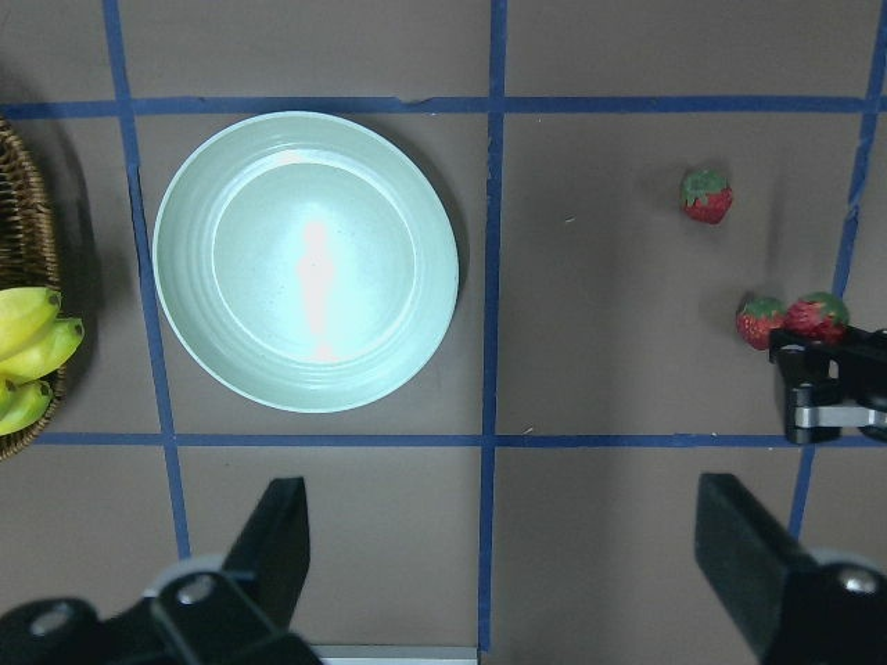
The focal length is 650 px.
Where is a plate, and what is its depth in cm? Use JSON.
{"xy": [306, 263], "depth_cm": 43.8}
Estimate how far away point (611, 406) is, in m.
0.475
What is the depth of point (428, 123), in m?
0.414
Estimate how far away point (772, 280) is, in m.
0.445
